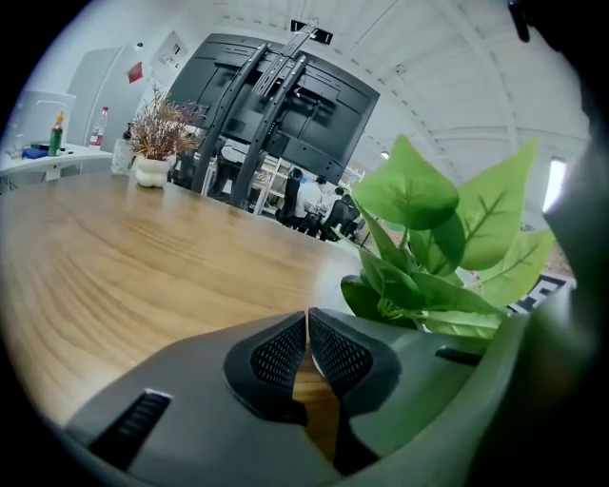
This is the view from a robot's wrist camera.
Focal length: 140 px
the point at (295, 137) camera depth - 62 centimeters.
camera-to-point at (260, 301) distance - 16 centimeters.
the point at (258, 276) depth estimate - 21 centimeters.
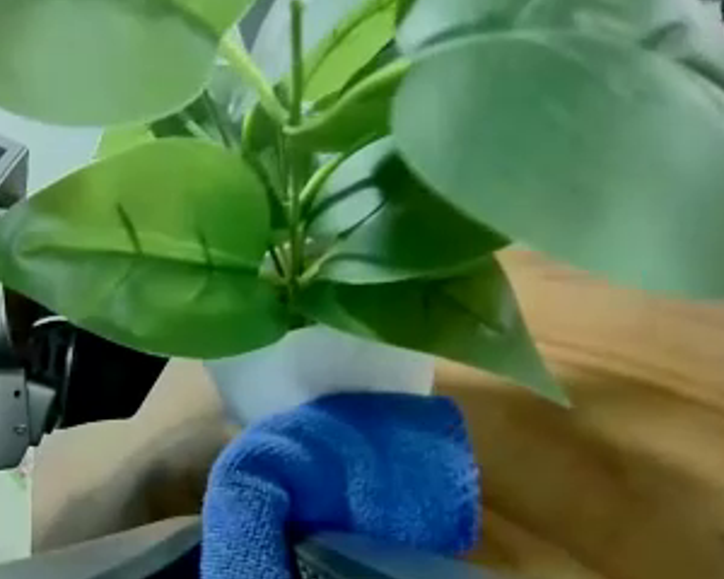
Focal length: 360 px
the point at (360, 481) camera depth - 10 centimeters.
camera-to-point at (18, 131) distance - 131 centimeters.
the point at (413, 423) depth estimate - 11 centimeters.
